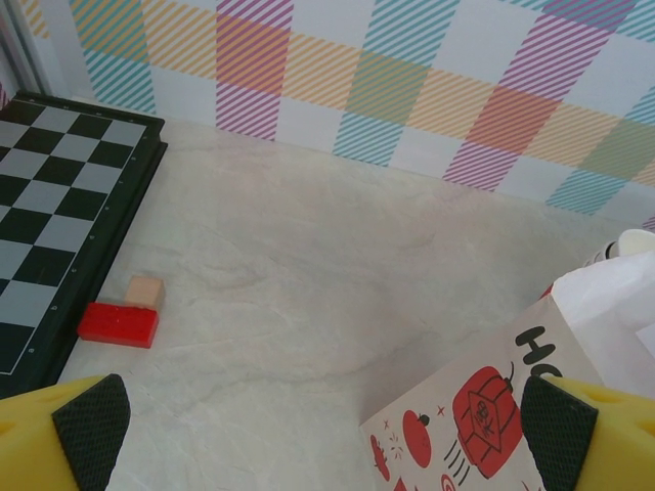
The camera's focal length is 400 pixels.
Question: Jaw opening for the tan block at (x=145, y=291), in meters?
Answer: 0.033 meters

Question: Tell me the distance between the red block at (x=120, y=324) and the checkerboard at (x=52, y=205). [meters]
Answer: 0.151 meters

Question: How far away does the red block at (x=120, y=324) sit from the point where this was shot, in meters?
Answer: 0.373 meters

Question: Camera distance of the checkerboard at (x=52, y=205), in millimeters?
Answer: 410 millimeters

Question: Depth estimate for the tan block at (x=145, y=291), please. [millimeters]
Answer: 388 millimeters

